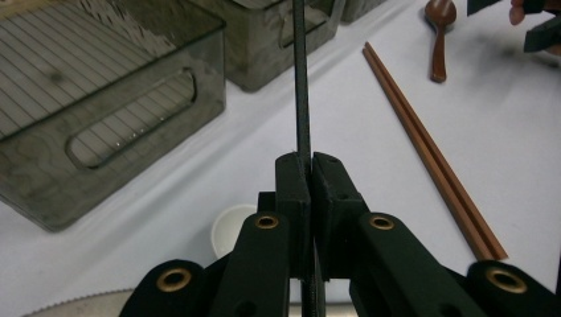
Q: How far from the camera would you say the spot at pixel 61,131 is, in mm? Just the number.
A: 133
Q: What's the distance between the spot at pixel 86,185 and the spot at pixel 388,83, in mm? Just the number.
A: 272
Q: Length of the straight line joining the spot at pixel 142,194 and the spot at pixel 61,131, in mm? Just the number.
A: 70
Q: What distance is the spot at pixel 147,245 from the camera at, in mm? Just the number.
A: 173
